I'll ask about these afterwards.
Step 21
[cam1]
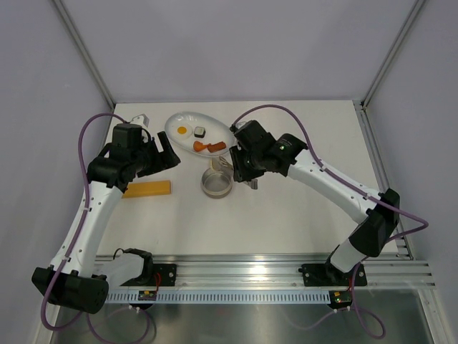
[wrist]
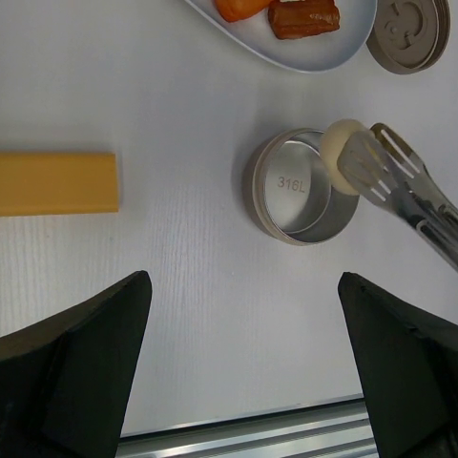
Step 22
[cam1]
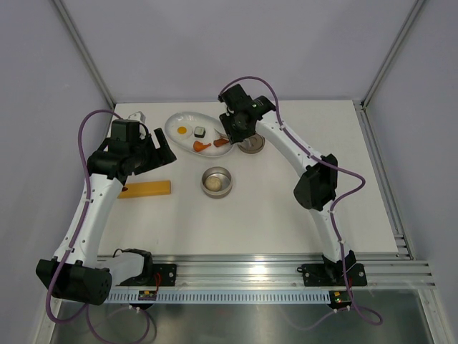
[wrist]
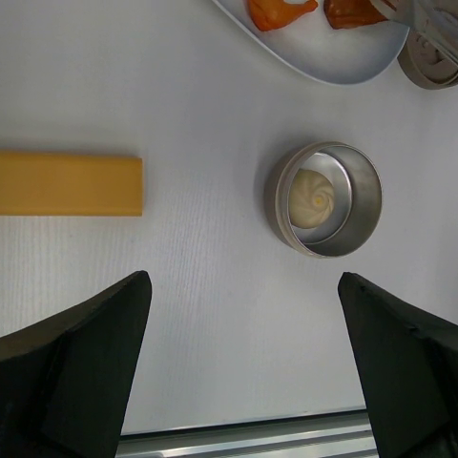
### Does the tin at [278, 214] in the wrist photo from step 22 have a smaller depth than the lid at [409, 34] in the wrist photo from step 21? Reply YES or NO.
YES

